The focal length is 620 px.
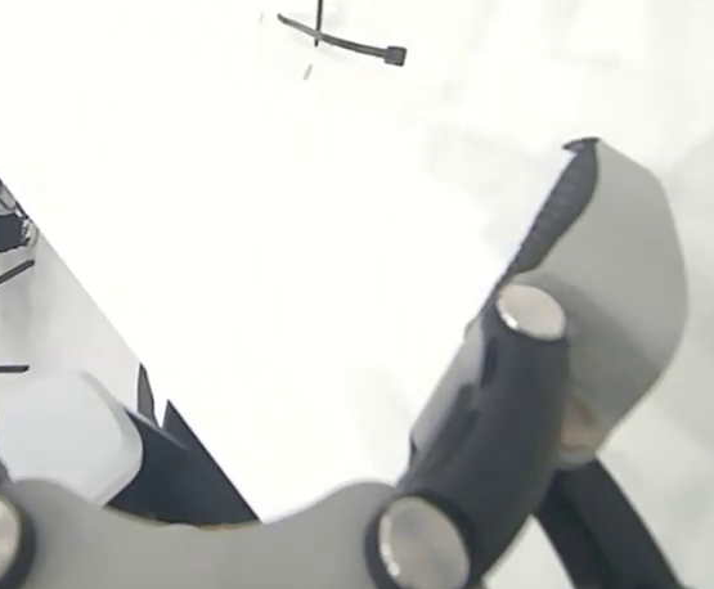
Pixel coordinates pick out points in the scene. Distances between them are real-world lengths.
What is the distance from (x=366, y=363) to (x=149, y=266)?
0.143 metres

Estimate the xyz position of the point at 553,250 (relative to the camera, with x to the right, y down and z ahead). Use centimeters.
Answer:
(2.8, -0.8, 9.4)

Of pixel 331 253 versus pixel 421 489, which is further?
pixel 331 253

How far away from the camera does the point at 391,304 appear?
0.214 m

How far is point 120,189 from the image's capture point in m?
0.313

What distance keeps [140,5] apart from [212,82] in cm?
7.6

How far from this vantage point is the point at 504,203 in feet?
0.593

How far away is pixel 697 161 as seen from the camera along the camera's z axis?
0.497ft

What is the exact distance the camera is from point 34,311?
7.149 ft

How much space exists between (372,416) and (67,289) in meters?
1.989

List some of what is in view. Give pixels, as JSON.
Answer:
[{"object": "short tie", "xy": [346, 40]}]

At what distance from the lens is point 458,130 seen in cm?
18.3

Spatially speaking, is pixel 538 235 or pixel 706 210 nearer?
pixel 538 235

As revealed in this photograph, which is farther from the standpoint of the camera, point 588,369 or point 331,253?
point 331,253

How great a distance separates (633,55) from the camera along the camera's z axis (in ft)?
0.495

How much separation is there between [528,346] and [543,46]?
111 millimetres

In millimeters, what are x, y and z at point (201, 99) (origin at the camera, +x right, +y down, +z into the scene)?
(-69, -90, 252)

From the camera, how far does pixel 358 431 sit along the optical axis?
237 millimetres
